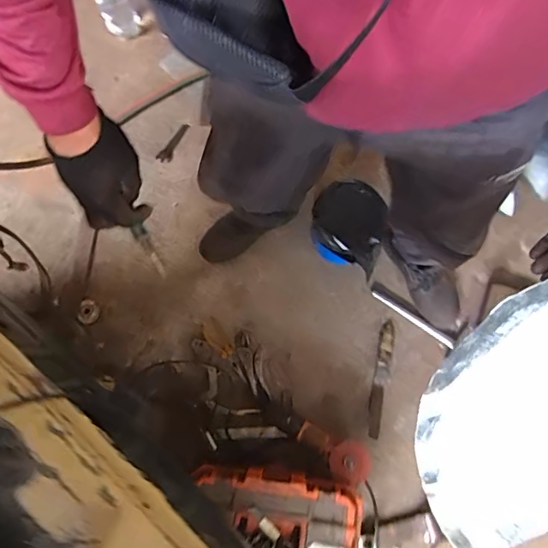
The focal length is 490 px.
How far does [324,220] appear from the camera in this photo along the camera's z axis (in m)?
1.245

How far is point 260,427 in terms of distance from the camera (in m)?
1.306

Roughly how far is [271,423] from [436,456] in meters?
0.665

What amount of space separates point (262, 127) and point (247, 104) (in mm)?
44

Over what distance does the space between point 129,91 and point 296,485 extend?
1.252 metres

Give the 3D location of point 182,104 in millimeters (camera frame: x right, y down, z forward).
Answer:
(-293, -546, 1578)

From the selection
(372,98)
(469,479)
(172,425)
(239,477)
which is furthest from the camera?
(172,425)

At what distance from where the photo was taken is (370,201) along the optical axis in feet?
4.058

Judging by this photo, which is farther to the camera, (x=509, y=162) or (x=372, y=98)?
(x=509, y=162)

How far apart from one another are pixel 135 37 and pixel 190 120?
1.124 feet

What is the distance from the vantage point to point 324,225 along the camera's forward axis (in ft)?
4.067

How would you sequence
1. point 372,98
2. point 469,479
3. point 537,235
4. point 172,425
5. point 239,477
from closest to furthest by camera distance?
1. point 372,98
2. point 469,479
3. point 239,477
4. point 172,425
5. point 537,235

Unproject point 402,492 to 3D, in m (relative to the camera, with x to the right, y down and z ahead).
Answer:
(0.334, 0.567, 1.273)

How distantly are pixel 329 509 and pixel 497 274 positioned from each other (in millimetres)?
827

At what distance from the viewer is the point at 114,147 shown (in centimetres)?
54.0

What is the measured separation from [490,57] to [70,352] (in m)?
1.296

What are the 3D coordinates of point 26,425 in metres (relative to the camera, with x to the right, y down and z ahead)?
(-0.245, 0.149, 0.485)

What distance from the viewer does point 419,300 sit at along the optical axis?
4.526ft

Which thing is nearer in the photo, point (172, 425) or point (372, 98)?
point (372, 98)

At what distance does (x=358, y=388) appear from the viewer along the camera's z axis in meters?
1.346

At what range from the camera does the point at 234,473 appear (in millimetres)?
1119

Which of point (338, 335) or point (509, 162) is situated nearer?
point (509, 162)

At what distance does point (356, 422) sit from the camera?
4.297ft
